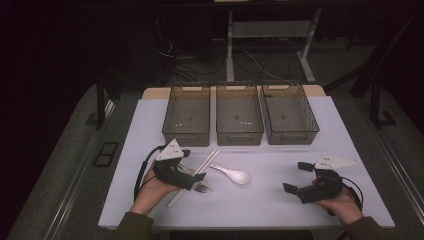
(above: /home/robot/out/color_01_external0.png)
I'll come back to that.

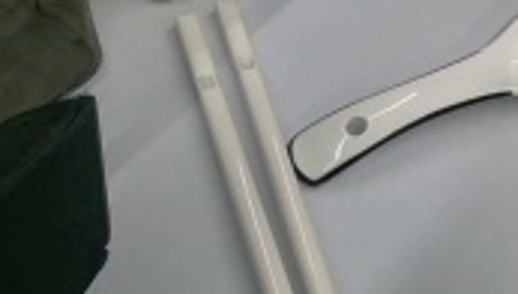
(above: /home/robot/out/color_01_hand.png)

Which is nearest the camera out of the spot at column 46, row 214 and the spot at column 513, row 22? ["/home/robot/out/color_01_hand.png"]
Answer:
the spot at column 46, row 214
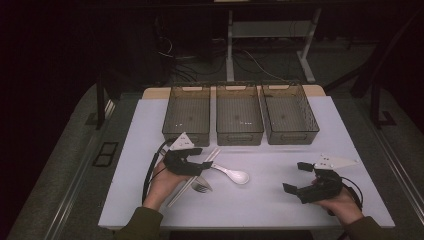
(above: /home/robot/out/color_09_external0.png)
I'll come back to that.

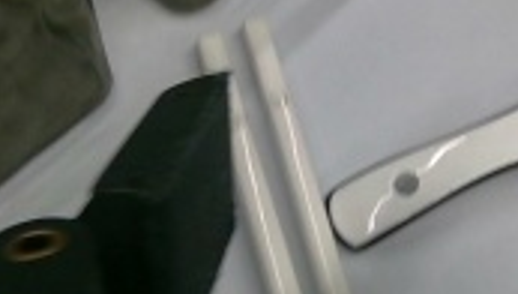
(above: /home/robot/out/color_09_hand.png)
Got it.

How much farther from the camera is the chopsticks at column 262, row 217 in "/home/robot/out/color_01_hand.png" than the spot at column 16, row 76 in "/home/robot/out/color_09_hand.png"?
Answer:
0.032 m
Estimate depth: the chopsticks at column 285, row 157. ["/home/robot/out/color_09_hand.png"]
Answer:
roughly 0.176 m
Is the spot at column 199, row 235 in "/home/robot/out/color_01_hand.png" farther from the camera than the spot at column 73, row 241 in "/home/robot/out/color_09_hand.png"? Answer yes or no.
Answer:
yes
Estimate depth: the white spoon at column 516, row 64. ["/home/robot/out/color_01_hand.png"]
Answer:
roughly 0.196 m
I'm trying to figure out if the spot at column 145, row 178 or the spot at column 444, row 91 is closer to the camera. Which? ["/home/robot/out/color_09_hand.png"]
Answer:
the spot at column 145, row 178
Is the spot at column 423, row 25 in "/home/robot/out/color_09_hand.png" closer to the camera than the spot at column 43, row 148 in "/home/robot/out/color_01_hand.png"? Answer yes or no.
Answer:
no
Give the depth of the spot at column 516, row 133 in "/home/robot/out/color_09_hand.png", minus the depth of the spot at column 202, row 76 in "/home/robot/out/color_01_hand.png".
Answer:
-0.047 m
